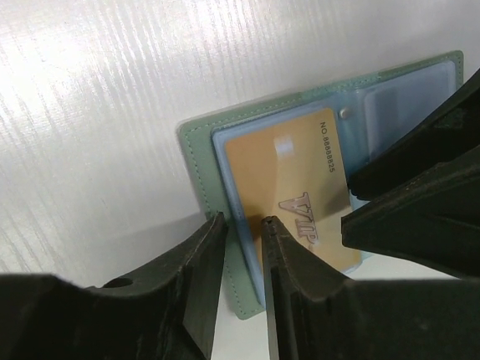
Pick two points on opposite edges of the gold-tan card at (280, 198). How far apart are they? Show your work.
True span ≈ 5.4 cm
Edges: (242, 206), (346, 186)
Span in the image = √((346 − 242)² + (206 − 186)²) = 106 px
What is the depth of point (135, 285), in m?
0.071
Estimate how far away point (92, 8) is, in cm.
11.8
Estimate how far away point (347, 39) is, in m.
0.157
